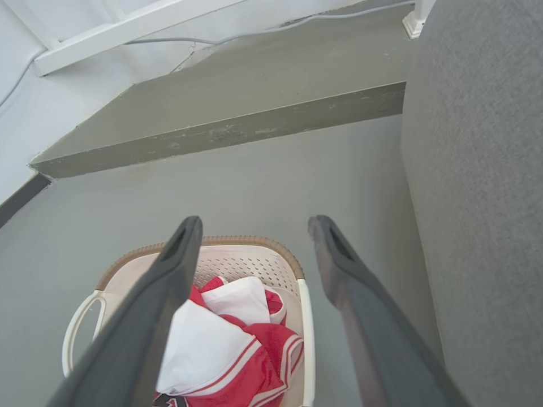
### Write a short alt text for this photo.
Robot gripper above a laundry basket

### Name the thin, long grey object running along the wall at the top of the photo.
a cable

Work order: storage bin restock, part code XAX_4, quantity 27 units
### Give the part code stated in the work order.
XAX_4

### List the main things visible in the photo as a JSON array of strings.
["gripper fingers", "basket", "red and white fabric", "grey floor", "raised ledge", "white rail", "cable", "grey upholstered surface"]

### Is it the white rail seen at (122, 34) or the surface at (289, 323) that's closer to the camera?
the surface at (289, 323)

